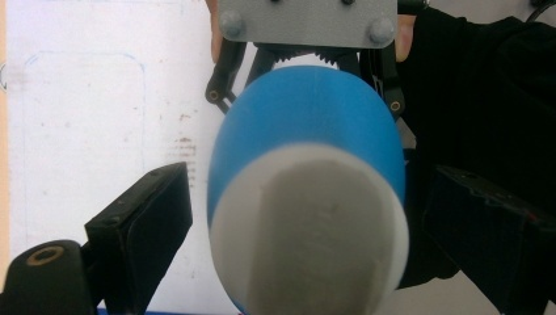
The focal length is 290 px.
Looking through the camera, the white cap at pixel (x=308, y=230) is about 0.058 meters away.
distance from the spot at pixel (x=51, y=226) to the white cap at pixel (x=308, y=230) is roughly 0.514 meters
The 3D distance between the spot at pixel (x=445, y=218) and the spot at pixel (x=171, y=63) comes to 0.401 meters.
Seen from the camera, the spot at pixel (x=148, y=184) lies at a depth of 0.097 meters.
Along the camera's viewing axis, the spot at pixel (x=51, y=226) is 0.425 meters out.
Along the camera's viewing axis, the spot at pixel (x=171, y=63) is 0.404 meters out.
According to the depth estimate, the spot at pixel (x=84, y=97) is 0.409 meters from the camera.
